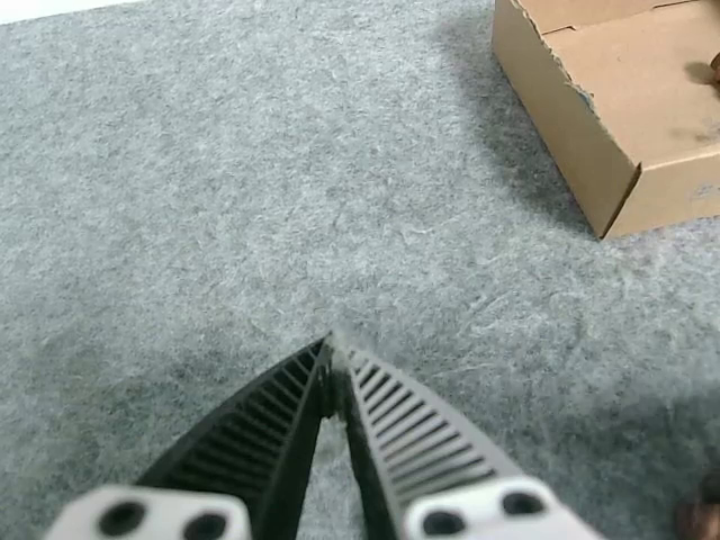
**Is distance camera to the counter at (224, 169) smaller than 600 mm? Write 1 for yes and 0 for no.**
1

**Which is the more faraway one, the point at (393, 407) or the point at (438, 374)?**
point at (438, 374)

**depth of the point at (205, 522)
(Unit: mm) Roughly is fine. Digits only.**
70

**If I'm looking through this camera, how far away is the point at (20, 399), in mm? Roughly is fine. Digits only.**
224

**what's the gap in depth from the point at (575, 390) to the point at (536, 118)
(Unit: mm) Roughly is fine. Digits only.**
69

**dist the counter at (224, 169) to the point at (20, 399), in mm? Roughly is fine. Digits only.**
147

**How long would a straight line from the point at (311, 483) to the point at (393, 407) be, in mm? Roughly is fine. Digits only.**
111

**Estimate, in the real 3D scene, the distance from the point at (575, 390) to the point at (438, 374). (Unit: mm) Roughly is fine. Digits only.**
53

